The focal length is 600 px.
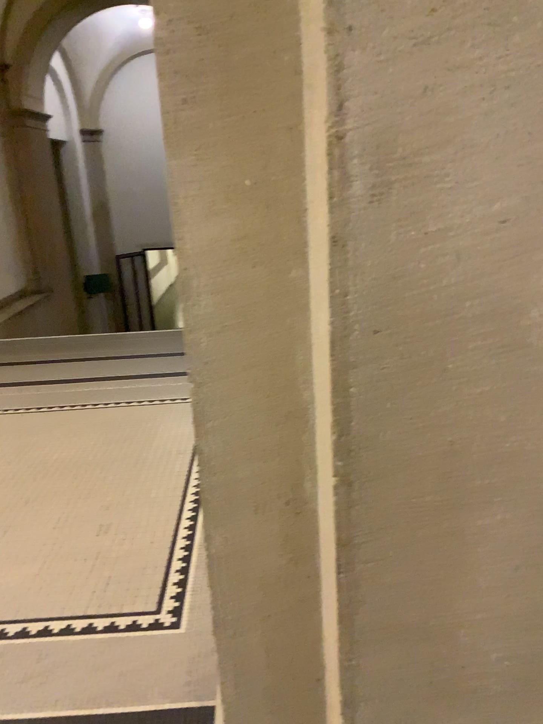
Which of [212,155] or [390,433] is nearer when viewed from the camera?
[390,433]

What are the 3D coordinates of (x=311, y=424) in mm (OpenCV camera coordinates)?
(60, 103, 876)

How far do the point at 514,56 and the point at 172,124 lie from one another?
16.1 inches

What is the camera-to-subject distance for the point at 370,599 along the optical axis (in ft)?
2.56

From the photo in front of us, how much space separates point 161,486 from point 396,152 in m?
2.79

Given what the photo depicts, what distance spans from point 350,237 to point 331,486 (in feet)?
1.17

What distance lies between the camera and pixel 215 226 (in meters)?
0.81

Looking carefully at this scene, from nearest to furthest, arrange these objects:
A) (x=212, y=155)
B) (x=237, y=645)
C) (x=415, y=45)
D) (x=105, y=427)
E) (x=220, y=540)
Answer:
(x=415, y=45), (x=212, y=155), (x=220, y=540), (x=237, y=645), (x=105, y=427)

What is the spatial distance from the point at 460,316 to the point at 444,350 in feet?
0.14

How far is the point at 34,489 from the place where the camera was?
10.5 feet

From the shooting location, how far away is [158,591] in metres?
2.30

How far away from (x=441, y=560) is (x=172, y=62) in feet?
2.34

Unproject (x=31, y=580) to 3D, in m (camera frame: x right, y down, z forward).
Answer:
(-0.98, 0.93, 2.46)

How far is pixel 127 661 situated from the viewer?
2.01 meters

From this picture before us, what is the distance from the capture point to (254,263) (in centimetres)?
82

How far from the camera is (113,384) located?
4.75m

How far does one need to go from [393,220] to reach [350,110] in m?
0.12

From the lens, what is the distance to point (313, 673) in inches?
40.3

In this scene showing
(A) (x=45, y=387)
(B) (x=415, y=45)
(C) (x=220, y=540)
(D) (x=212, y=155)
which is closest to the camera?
(B) (x=415, y=45)

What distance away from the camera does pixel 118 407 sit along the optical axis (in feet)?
14.1

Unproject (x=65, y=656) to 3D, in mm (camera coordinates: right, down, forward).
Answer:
(-703, 1034, 2051)

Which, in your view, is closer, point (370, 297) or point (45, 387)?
point (370, 297)

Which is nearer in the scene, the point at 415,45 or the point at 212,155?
the point at 415,45
